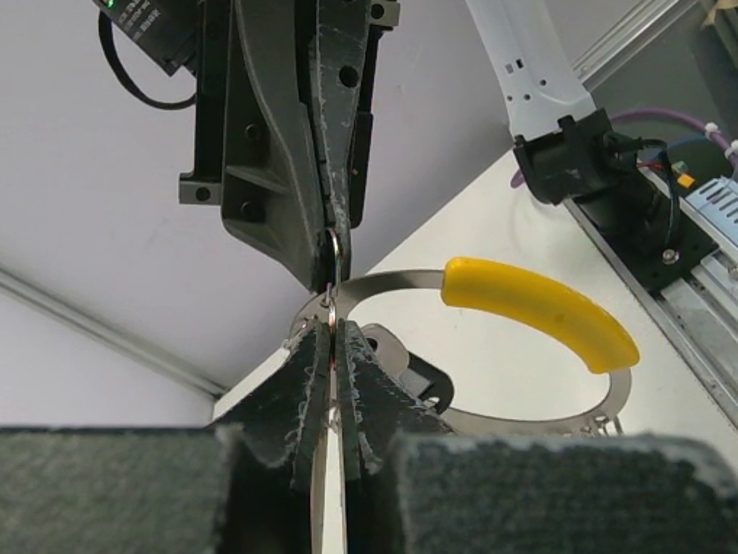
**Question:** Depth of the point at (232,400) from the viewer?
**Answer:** 102.5 centimetres

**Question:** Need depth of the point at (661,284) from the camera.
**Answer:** 52.5 centimetres

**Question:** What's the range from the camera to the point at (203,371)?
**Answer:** 108.9 centimetres

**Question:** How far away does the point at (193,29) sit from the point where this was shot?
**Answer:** 26.9 centimetres

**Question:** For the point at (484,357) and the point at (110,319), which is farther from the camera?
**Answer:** the point at (110,319)

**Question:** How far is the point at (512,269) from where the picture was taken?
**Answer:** 16.9 centimetres

